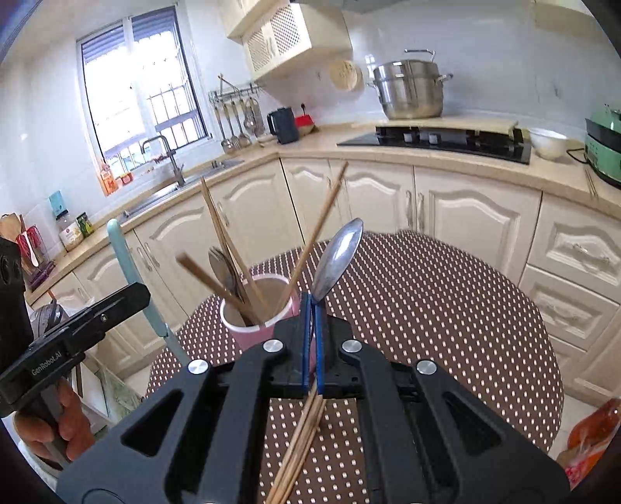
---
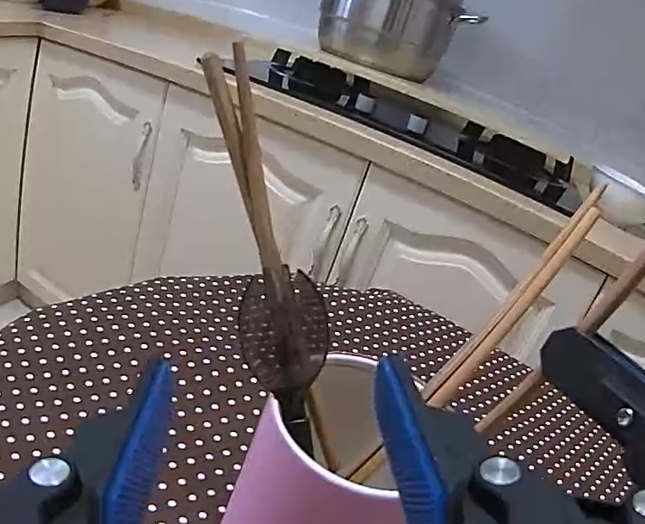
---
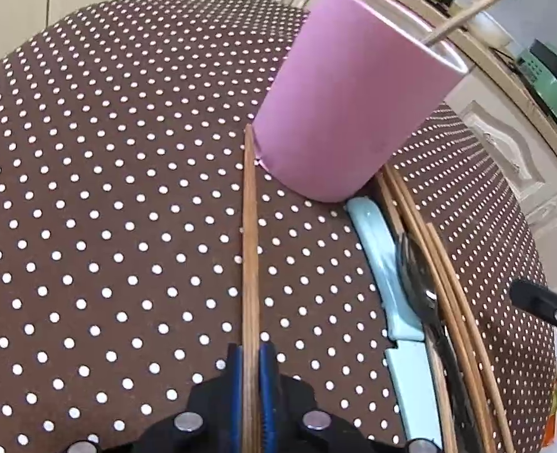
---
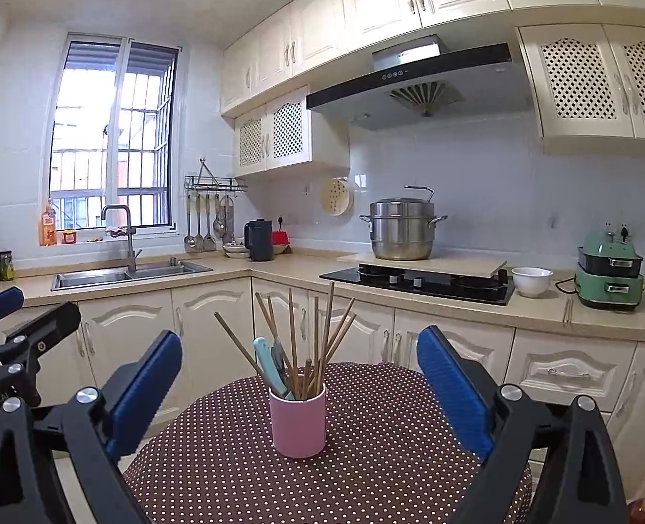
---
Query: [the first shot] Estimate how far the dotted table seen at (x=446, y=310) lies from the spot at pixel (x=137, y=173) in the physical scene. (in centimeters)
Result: 181.2
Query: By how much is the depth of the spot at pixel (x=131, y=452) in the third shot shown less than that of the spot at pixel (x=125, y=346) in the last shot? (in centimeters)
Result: 99.4
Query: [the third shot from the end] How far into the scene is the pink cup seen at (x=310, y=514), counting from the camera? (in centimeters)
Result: 18.1
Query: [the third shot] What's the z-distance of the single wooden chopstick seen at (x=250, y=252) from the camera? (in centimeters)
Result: 14.7
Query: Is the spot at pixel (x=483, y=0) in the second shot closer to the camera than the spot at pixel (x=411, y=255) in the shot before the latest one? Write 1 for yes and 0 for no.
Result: 0
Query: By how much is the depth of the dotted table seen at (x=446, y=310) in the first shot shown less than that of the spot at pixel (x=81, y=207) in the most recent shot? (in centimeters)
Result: 109.0
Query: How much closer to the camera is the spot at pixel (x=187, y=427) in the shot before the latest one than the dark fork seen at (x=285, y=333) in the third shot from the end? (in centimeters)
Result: 12.9
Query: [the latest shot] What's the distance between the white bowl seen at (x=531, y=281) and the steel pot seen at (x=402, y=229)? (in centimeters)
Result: 54.1
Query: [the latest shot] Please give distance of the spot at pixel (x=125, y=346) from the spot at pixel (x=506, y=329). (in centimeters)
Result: 137.8
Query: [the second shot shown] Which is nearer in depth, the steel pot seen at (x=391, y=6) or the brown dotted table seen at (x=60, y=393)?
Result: brown dotted table
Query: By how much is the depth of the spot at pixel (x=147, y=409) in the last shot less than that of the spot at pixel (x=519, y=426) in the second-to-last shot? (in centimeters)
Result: 10.3
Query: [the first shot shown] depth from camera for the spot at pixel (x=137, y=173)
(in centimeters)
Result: 129.0
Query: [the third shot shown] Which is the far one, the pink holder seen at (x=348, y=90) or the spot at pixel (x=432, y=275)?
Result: spot at pixel (x=432, y=275)
